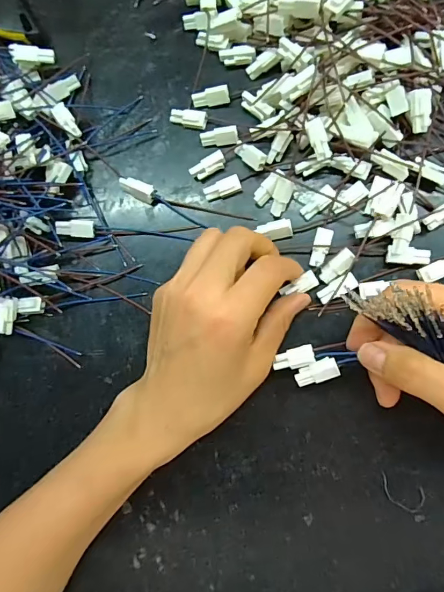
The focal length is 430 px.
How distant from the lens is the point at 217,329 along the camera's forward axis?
216mm

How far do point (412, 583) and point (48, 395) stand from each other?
0.835ft

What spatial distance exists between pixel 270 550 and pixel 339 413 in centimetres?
9.4

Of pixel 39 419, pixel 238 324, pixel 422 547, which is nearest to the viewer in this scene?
pixel 238 324

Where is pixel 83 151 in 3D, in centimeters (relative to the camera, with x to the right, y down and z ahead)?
(-9.7, -10.2, 29.8)

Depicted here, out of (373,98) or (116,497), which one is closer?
(116,497)

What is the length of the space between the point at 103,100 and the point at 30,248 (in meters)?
0.12

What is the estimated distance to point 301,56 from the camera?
254mm

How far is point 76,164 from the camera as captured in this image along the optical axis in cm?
29.4

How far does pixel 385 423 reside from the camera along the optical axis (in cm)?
26.4

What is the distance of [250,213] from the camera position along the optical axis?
0.28m

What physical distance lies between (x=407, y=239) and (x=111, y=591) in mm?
288

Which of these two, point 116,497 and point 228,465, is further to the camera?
point 228,465

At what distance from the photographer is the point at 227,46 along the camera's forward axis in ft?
0.94

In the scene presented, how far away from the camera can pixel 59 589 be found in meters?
0.27

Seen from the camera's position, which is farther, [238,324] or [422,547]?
[422,547]

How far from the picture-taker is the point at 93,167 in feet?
0.99

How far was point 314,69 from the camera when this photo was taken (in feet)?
0.82

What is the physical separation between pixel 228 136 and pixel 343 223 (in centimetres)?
9.6

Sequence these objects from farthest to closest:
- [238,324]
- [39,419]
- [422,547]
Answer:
[39,419] > [422,547] > [238,324]

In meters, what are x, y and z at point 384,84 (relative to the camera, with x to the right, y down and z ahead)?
(0.102, -0.133, 0.260)

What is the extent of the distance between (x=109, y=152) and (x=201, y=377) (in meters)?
0.18

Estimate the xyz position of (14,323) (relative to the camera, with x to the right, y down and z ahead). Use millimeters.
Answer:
(-140, 18, 292)
